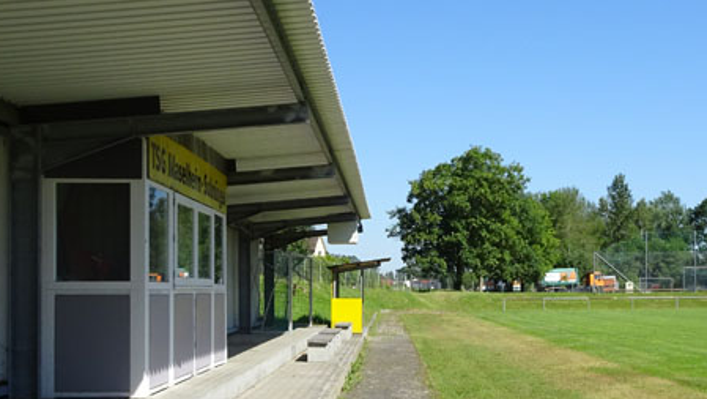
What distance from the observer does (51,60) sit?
786 cm

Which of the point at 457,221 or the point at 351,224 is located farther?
the point at 457,221

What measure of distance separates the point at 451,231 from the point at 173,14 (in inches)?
2571

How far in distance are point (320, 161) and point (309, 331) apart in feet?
26.9

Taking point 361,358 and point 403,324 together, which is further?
point 403,324

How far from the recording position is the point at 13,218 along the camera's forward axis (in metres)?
9.50

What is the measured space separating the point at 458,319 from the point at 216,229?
2450 centimetres

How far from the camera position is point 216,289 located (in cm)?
1327

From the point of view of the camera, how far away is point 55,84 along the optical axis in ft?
28.6

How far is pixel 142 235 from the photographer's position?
9.68 m

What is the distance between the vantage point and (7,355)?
9421 mm

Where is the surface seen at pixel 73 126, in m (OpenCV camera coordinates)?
(-2.81, -0.71, 9.56)

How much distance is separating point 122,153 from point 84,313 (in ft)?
5.52

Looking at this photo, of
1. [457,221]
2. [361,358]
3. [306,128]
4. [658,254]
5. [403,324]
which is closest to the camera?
[306,128]

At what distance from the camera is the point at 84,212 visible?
9.74 meters

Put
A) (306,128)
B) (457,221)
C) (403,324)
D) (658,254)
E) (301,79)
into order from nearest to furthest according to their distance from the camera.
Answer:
(301,79), (306,128), (403,324), (658,254), (457,221)

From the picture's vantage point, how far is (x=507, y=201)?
2818 inches

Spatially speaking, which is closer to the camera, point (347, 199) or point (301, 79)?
point (301, 79)

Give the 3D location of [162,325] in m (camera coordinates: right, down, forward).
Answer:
(-2.10, 1.41, 10.28)

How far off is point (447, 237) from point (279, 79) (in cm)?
6226

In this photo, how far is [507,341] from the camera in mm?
23213

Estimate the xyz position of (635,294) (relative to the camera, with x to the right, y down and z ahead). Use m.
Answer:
(16.31, 5.45, 51.77)

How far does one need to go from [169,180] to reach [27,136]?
1677 mm
